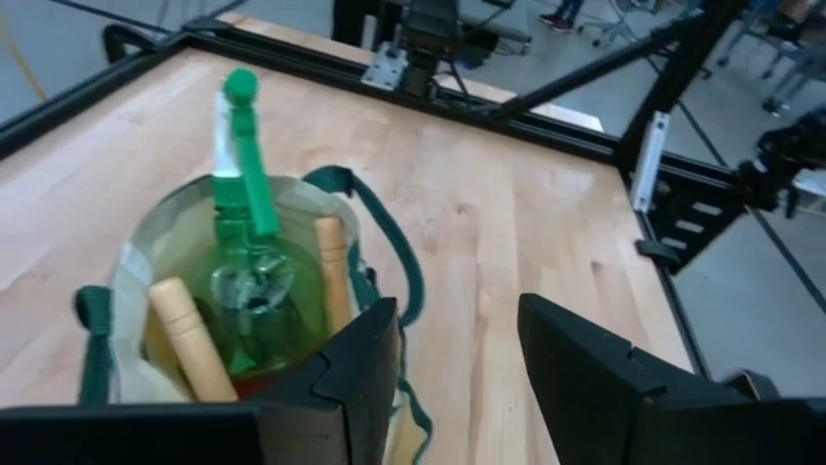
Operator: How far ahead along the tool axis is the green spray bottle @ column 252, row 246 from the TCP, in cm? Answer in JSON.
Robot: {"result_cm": 12.7}
